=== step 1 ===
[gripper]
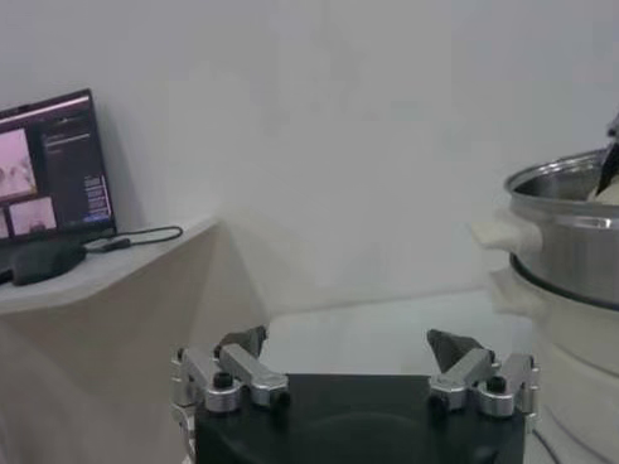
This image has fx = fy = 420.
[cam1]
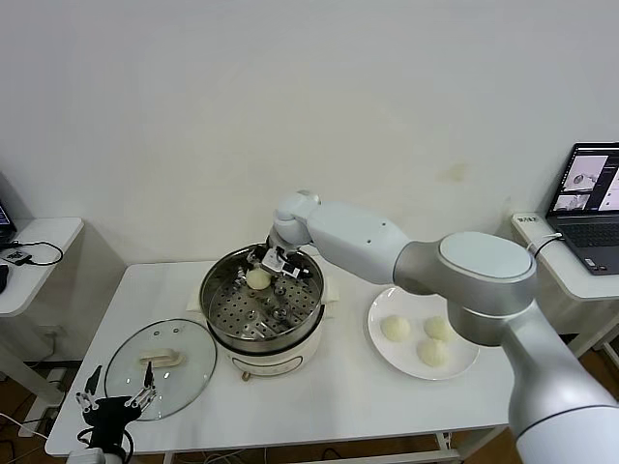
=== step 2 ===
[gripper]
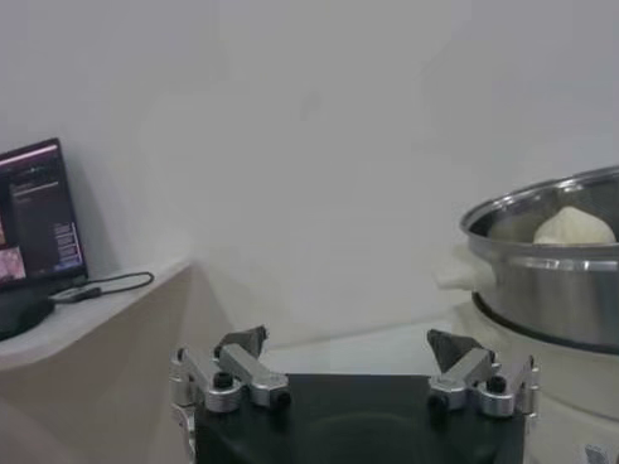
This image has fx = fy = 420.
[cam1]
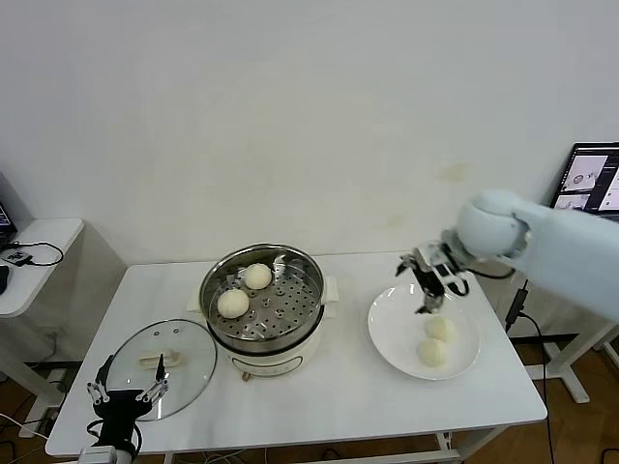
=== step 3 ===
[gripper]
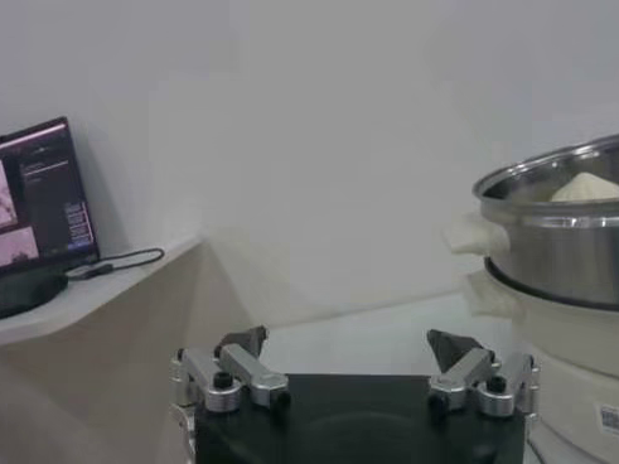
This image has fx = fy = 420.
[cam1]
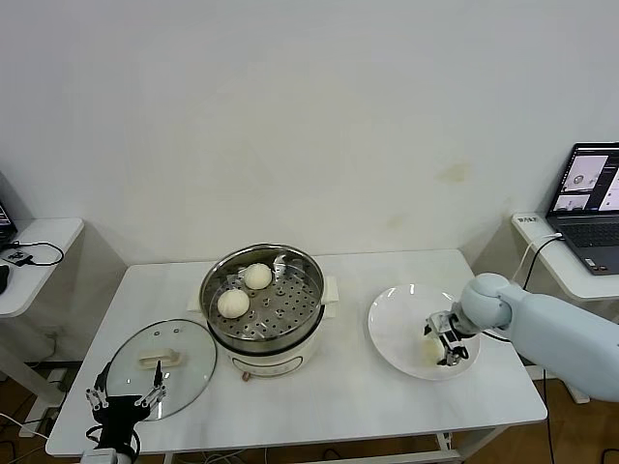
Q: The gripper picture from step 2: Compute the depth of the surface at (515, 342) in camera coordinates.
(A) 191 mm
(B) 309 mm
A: B
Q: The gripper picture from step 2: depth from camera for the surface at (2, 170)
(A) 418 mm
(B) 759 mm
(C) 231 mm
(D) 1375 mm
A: B
